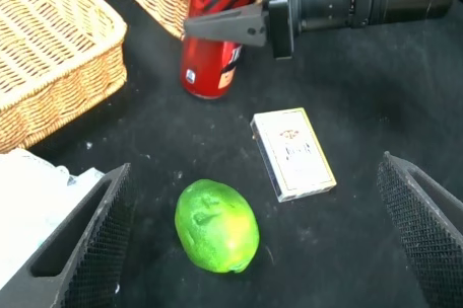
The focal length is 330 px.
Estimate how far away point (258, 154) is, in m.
0.35
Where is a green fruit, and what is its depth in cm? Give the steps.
Position in the image: (217, 229)
Edge pixels: (216, 182), (216, 272)
Span in pixels = 272 − 182 = 90 px
Real span ≈ 7.1 cm
Distance from the camera = focal length × real span ÷ span in pixels = 330 × 7.1 ÷ 90 = 26.0 cm
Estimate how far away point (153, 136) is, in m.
0.33
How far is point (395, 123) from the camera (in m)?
0.42
